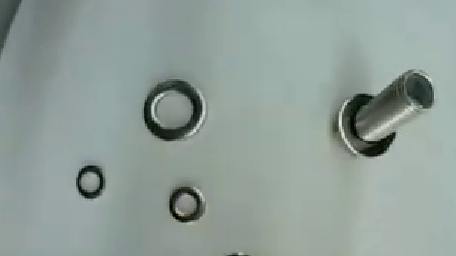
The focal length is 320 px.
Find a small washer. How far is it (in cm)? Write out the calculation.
Location: (169, 87)
Opposite edges: (144, 110), (205, 110)
Size in pixels = 205 - 144 = 61 px
Real size ≈ 3.5 cm
Distance from the camera = focal length * real size / size in pixels = 320 * 3.5 / 61 = 18.4 cm
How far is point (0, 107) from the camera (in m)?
0.177
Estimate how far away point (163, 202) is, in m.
0.163
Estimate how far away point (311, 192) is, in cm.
16.4
